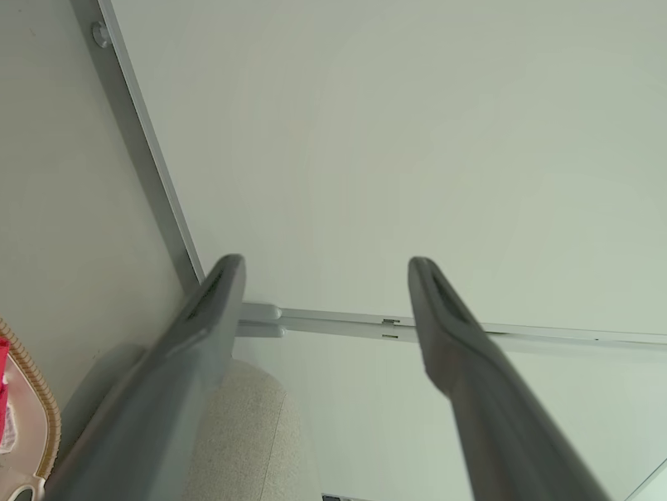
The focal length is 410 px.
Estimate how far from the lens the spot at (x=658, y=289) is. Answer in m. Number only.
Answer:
0.751
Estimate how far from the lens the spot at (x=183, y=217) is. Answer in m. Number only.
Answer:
0.794
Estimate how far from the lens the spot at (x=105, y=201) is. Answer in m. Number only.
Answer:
0.702
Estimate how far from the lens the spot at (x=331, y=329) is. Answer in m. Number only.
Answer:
0.941
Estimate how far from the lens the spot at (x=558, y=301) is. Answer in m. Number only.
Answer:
0.808
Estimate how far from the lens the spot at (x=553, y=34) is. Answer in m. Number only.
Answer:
0.547
